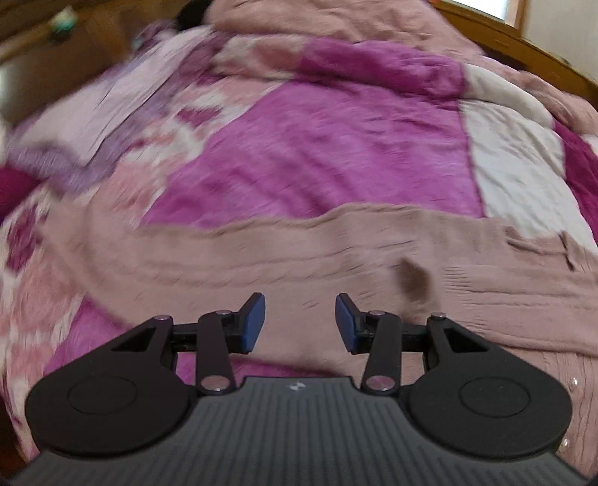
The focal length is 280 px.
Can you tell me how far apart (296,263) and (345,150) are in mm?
199

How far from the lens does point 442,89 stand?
52.2 centimetres

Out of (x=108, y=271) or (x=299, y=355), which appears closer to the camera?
(x=299, y=355)

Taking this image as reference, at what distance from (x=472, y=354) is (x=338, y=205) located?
24.0cm

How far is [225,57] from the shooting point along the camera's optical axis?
1.919 ft

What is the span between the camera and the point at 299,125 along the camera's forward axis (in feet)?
1.406

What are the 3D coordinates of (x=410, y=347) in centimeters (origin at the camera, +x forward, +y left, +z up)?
(9.3, -4.1, -4.2)

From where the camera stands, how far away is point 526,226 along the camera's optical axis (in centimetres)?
29.8

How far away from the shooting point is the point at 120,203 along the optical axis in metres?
0.297

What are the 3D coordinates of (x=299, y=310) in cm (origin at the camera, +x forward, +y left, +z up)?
(21.5, 0.0, -6.0)

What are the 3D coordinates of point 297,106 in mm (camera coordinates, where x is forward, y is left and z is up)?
(491, 3, 244)

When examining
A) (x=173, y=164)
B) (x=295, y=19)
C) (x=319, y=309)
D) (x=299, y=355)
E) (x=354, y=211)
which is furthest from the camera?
(x=295, y=19)

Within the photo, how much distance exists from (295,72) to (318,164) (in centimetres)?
35.4

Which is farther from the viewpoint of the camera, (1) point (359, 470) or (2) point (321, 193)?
(2) point (321, 193)

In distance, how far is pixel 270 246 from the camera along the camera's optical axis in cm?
25.7

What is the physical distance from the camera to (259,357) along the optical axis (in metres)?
0.187

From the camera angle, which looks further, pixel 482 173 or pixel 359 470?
pixel 482 173

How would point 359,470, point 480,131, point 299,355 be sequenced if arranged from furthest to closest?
point 480,131 → point 299,355 → point 359,470

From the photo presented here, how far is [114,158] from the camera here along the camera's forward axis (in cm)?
36.4

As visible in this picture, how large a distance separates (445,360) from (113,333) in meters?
0.247

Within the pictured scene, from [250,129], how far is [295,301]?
1.059 feet

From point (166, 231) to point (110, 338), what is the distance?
0.414ft

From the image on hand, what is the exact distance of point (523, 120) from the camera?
0.447 meters
